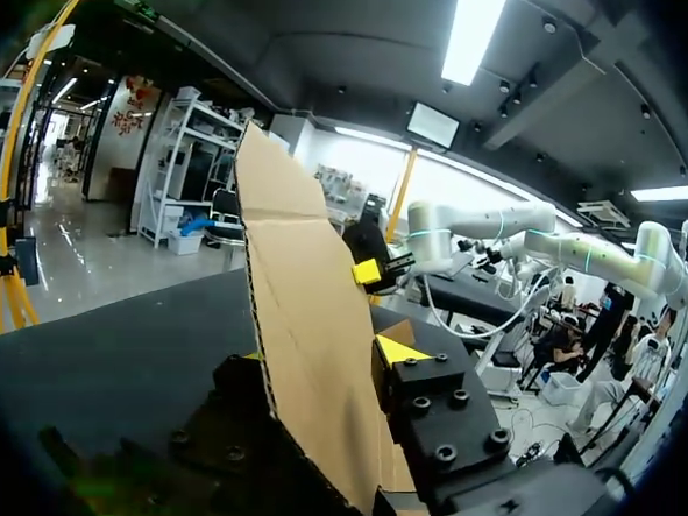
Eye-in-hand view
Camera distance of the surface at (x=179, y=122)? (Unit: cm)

205.5 cm.

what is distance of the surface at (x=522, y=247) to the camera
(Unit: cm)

119.4 cm.

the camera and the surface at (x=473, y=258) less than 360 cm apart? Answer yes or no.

Yes.

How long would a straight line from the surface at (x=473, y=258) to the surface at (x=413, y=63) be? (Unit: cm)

294.8 cm.

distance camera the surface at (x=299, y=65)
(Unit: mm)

3479 mm.

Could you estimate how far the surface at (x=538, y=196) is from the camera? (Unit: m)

3.863 m.

